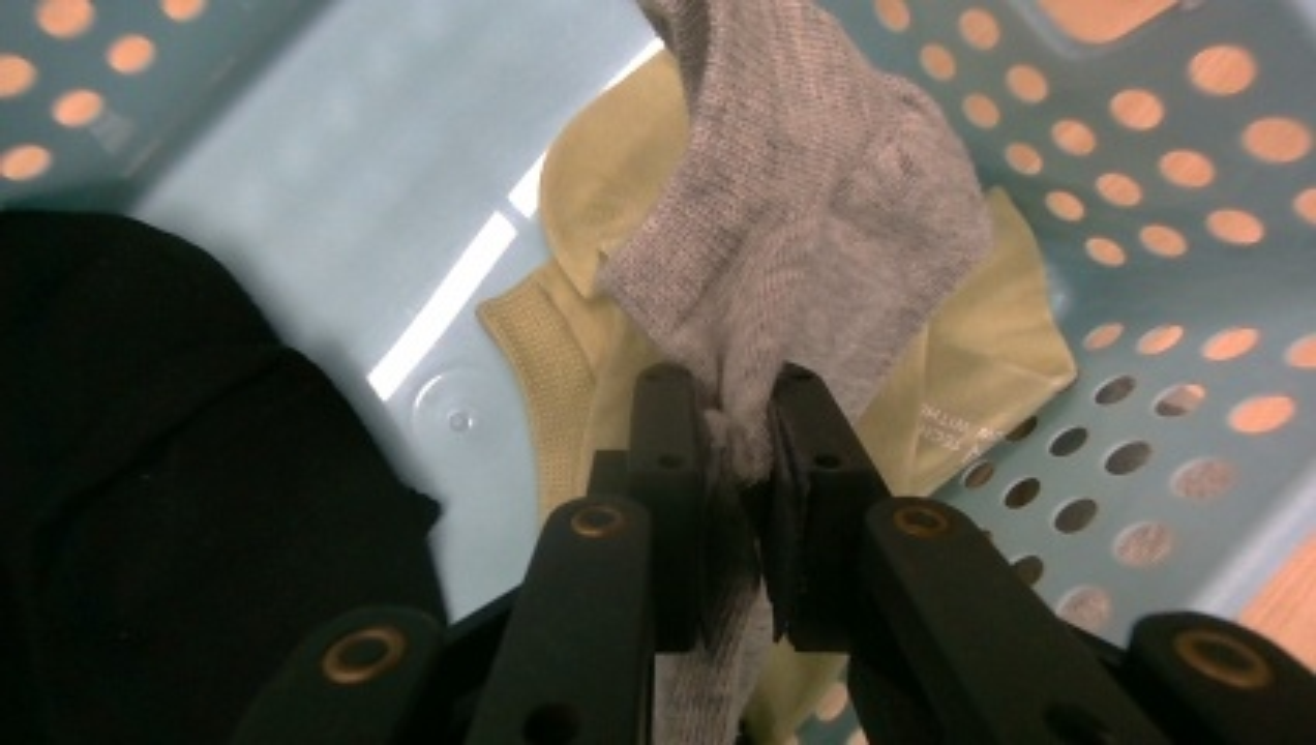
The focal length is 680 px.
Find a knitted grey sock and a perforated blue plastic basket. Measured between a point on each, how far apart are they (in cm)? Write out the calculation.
Knitted grey sock: pixel (808, 200), depth ~ 10.1 cm
Perforated blue plastic basket: pixel (1134, 386), depth ~ 13.9 cm
Offset across the image ~ 8.2 cm
Depth offset = 13.9 - 10.1 = 3.8 cm
Total distance = sqrt(offset across the image**2 + depth offset**2) = sqrt(8.2**2 + 3.8**2) = 9.0 cm
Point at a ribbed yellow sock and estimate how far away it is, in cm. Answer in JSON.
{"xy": [566, 364], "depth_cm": 16.1}
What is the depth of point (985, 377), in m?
0.15
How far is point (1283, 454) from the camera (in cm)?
10.5
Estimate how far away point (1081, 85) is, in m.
0.13
